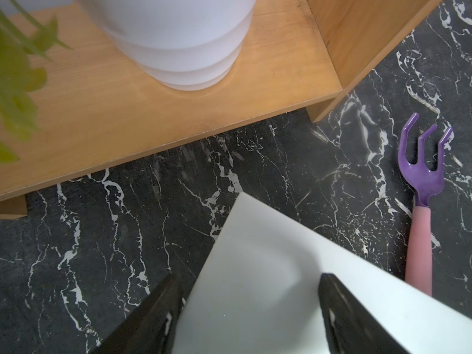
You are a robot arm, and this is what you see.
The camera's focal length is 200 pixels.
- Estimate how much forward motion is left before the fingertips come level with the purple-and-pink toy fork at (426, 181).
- About 0.159 m
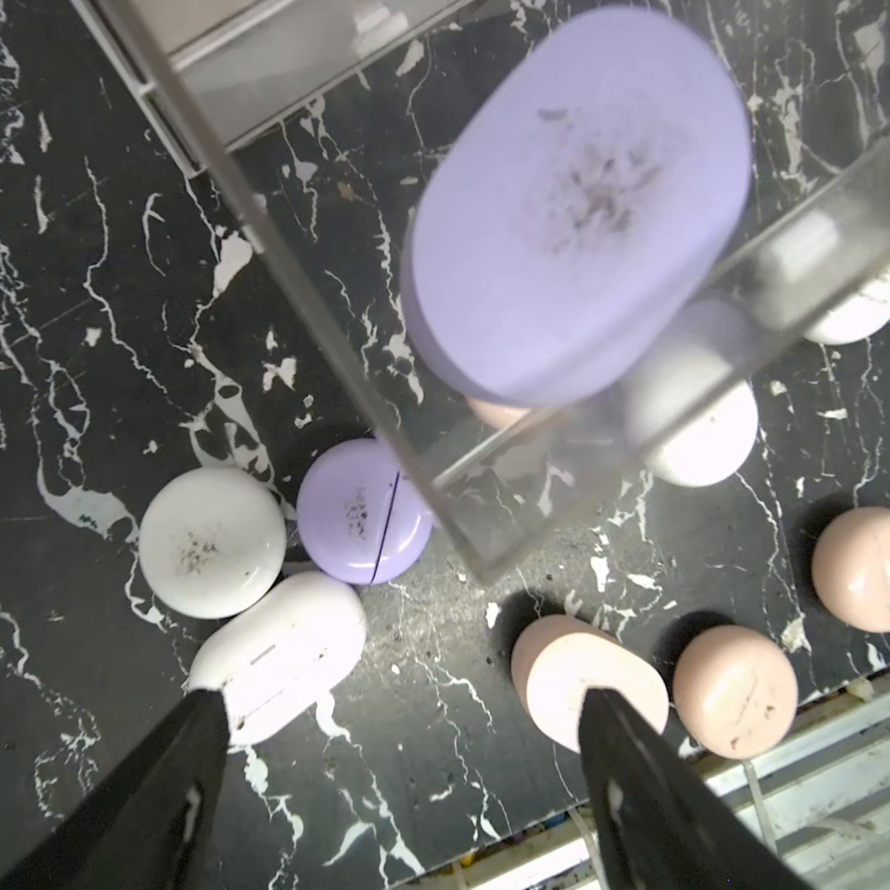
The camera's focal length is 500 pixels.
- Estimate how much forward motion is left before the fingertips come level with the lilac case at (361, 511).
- About 0.083 m
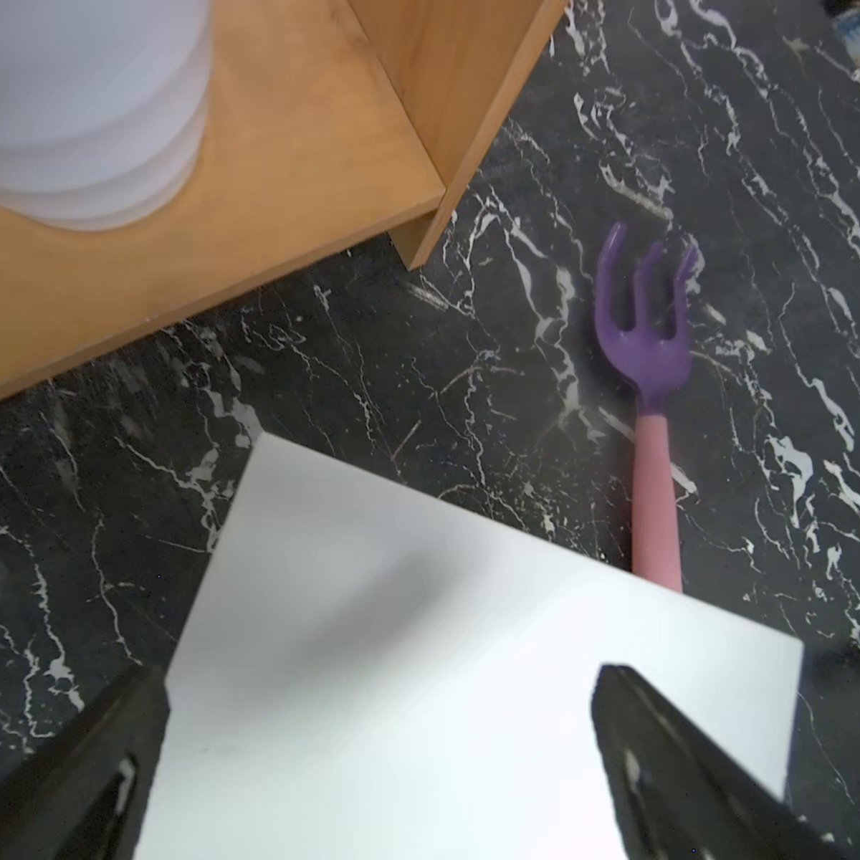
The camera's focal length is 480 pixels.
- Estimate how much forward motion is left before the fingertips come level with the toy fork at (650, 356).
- About 0.235 m
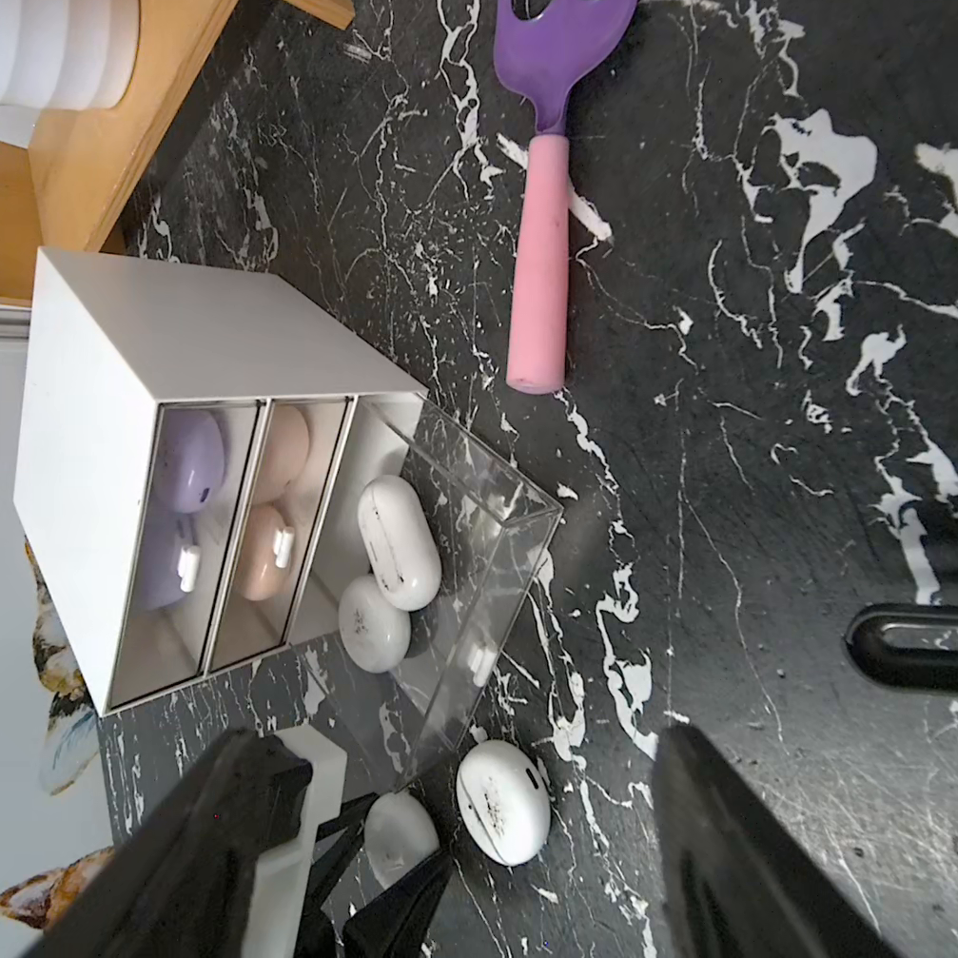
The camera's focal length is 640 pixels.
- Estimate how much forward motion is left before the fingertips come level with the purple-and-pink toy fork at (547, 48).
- About 0.253 m
